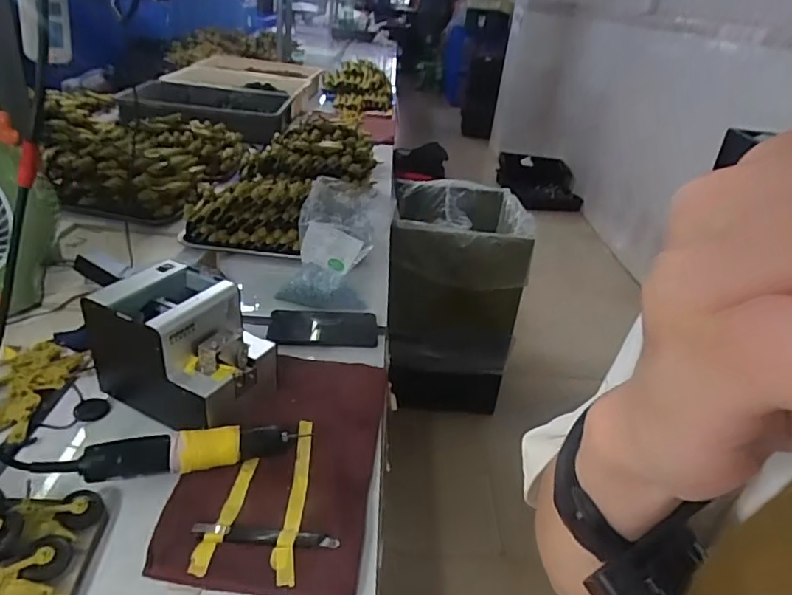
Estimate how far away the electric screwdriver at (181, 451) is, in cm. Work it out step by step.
Edge pixels: (78, 462), (311, 437)
Real size across the view ≈ 25.4 cm
Apparent size = √((311 - 78)² + (462 - 437)²) = 234 px
Focal length ≈ 550 px
Depth = focal length × real size / apparent size = 550 × 25.4 / 234 = 59.7 cm
